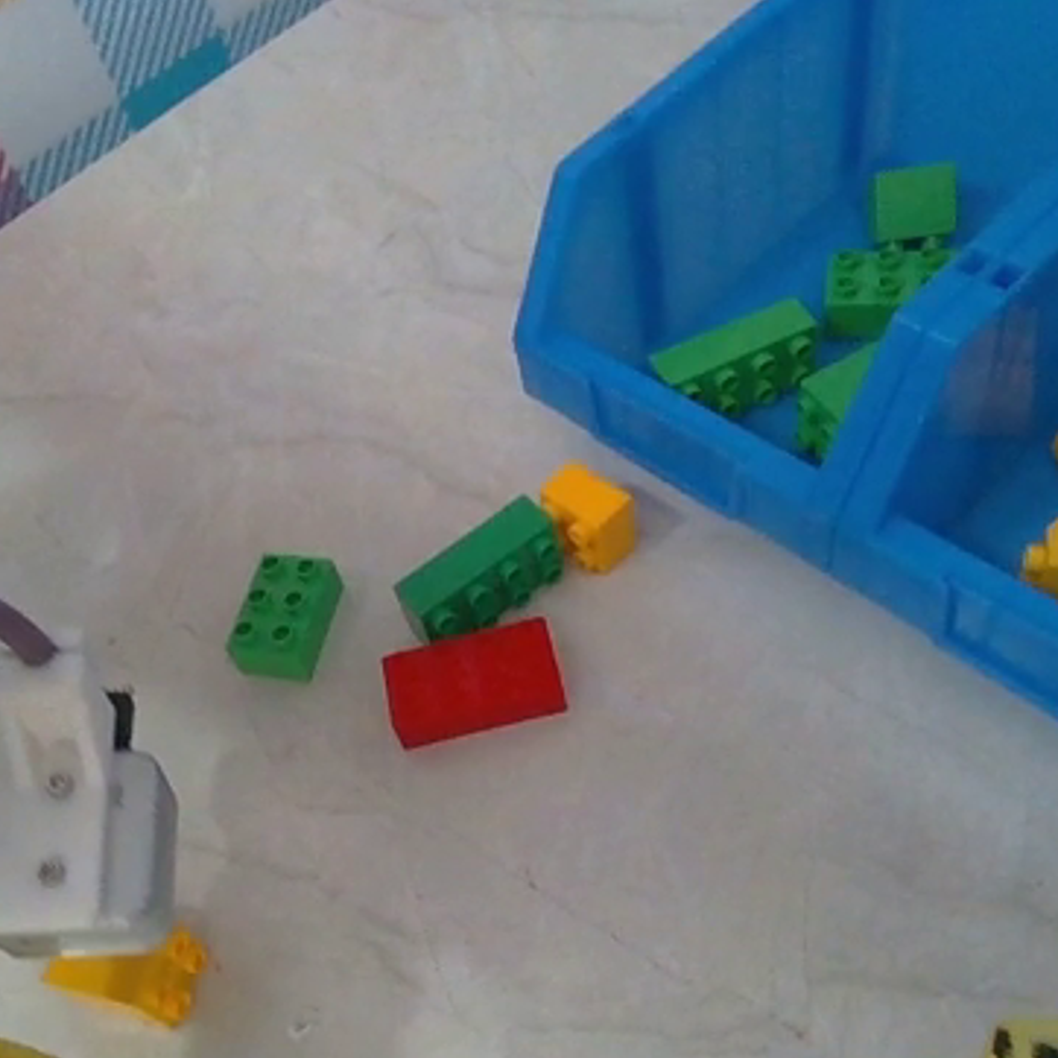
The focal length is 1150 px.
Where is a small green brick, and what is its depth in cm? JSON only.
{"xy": [287, 615], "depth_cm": 45.9}
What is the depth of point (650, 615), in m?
0.439
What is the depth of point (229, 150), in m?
0.679
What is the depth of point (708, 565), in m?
0.444
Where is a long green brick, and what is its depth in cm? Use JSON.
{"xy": [740, 366], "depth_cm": 45.3}
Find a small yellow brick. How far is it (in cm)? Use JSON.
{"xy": [597, 527], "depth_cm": 43.0}
